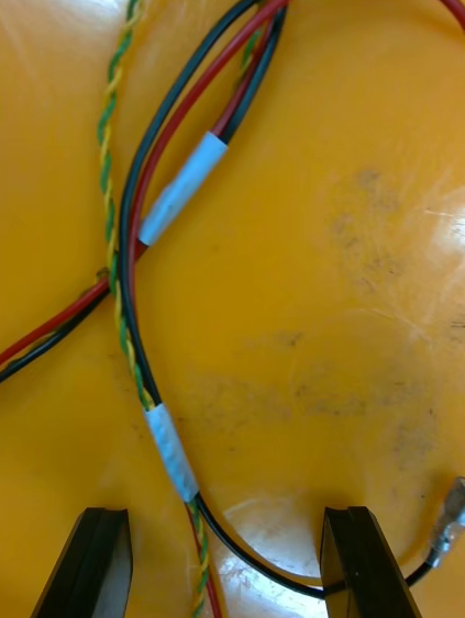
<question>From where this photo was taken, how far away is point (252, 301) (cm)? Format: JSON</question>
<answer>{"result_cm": 8.9}</answer>
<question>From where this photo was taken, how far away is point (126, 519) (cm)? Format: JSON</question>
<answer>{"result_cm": 9.8}</answer>
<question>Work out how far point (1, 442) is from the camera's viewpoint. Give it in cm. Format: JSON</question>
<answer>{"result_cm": 9.6}</answer>
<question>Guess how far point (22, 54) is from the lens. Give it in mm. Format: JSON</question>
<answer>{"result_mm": 78}</answer>
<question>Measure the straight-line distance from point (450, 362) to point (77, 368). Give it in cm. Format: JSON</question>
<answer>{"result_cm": 8.0}</answer>
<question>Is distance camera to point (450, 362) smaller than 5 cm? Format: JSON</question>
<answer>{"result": false}</answer>
